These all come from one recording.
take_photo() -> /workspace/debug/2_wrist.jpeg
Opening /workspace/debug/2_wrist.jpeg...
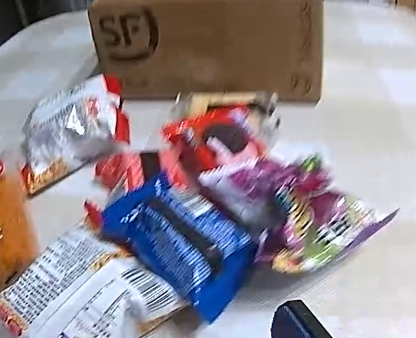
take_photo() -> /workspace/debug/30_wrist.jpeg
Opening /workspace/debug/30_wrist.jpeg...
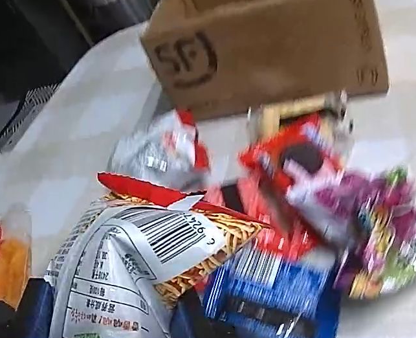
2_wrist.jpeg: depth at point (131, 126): 13.7 inches
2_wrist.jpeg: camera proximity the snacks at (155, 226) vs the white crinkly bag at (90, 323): The white crinkly bag
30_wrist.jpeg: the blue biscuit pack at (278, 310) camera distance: 7.6 inches
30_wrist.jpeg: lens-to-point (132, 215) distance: 4.4 inches
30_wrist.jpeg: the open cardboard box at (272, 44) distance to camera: 12.1 inches
